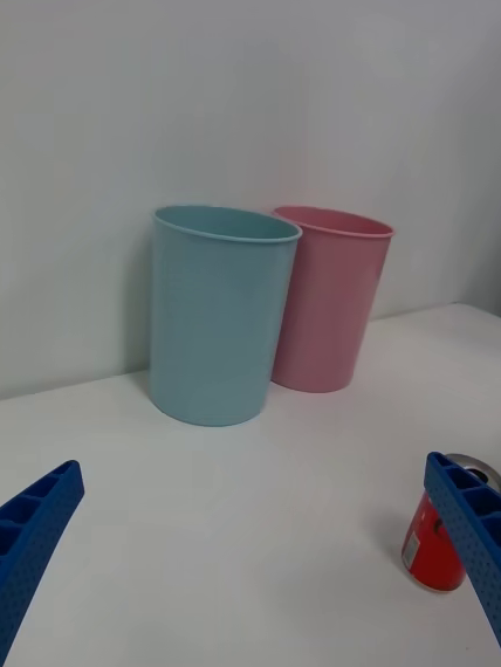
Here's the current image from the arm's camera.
> How far into the scene is the can at [433, 536], counting from the camera, in centimetres? Round it. Return JSON.
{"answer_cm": 34}
> camera to point [112, 12] distance pls
(in centimetres) Round it. Return JSON.
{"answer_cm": 45}
> What distance is point [91, 482] from the camera at, in centimetres? Round it. Return JSON.
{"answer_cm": 41}
> Pick the farther one: point [40, 525] or point [82, 428]. Return JSON.
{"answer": "point [82, 428]"}
